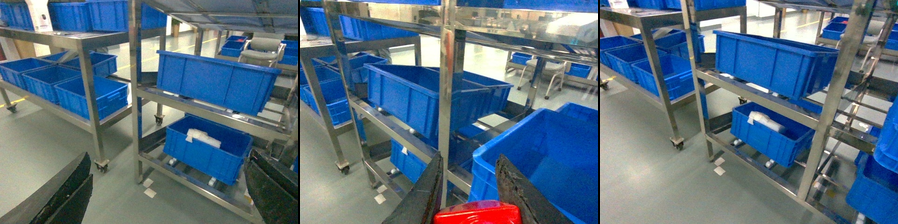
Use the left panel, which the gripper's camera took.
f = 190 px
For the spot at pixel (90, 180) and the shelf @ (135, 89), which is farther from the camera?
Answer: The shelf @ (135, 89).
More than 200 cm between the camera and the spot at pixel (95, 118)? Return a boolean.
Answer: False
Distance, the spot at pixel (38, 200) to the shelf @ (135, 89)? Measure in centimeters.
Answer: 86 cm.
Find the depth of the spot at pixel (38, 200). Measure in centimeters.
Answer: 7 cm.
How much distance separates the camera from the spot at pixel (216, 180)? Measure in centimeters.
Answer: 96 cm.
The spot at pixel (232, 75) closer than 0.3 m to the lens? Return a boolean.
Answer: False
